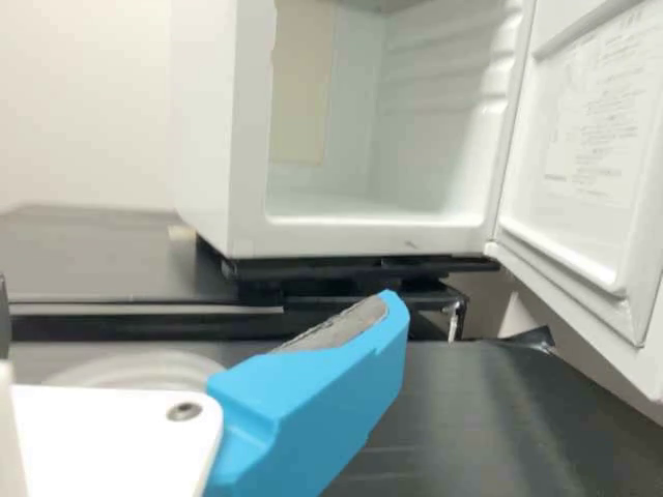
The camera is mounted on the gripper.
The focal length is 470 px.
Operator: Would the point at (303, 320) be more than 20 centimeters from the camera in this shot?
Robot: Yes
